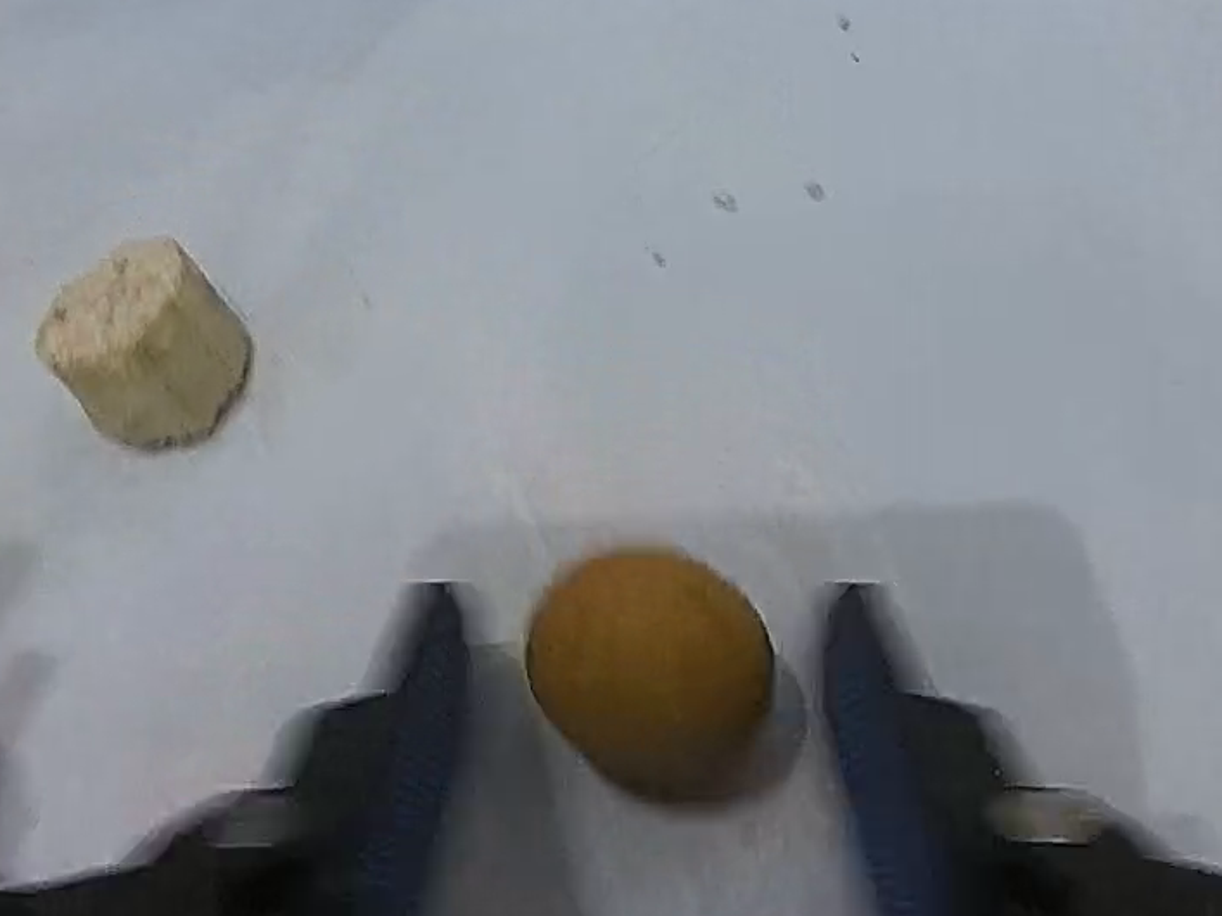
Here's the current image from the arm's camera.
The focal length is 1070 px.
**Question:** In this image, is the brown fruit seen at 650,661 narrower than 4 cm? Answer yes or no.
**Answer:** Yes.

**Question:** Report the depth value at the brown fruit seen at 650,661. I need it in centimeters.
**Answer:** About 10.7 cm.

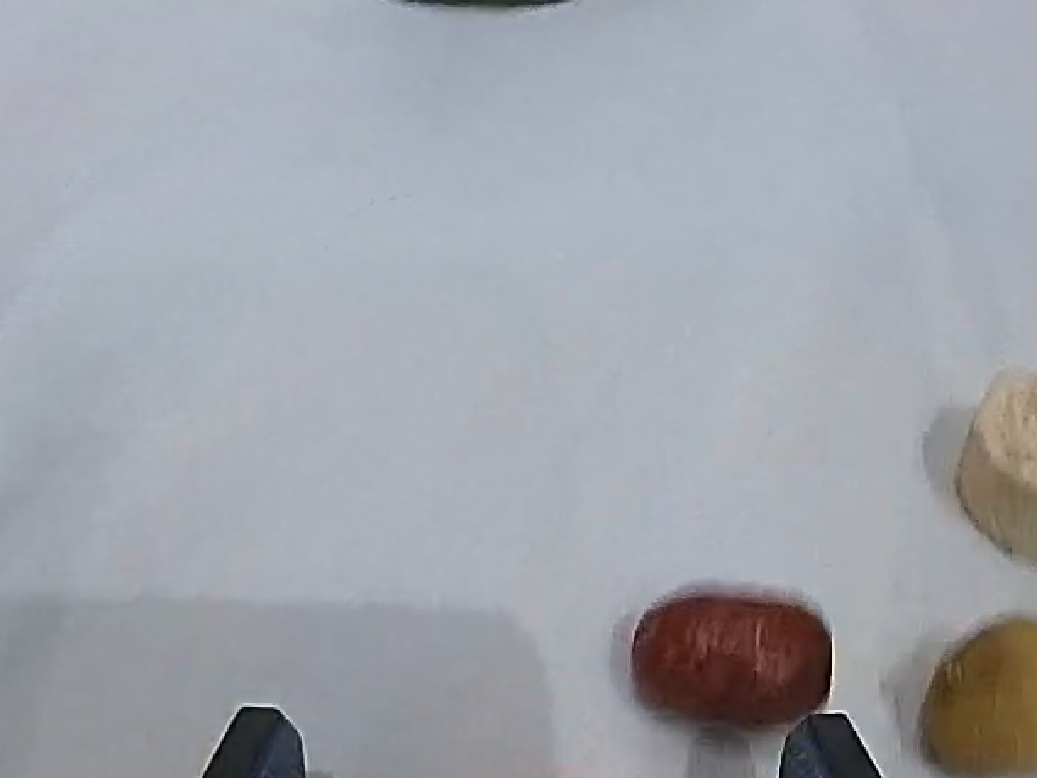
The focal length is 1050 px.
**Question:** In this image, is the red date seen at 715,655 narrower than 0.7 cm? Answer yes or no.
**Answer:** No.

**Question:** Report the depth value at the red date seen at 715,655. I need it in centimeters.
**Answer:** About 13.5 cm.

